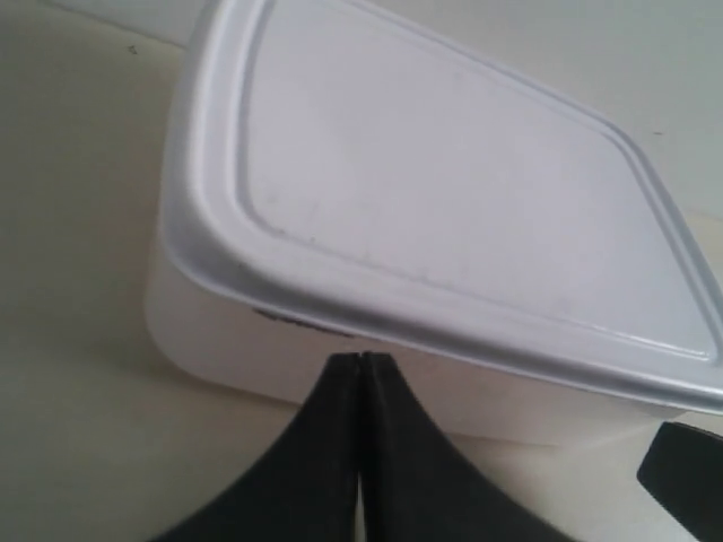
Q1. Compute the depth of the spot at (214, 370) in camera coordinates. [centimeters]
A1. 14.8

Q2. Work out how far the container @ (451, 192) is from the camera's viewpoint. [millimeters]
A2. 144

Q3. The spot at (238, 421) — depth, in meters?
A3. 0.150

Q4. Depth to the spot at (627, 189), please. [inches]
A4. 7.8

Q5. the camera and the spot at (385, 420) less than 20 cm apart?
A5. yep

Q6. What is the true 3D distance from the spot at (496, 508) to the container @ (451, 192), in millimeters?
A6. 90

